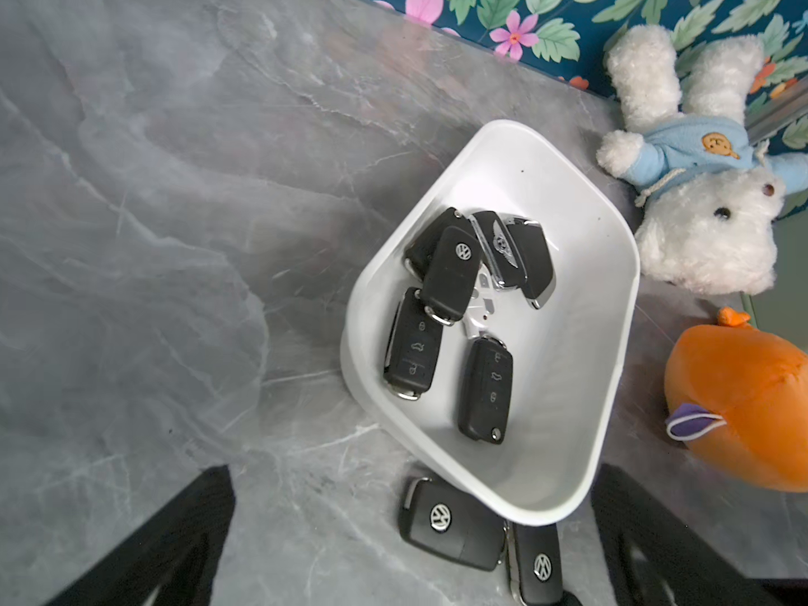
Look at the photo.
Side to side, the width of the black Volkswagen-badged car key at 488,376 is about 36 mm.
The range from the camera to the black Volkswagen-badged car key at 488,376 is 257 mm.
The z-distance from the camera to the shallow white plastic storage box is 310 mm.
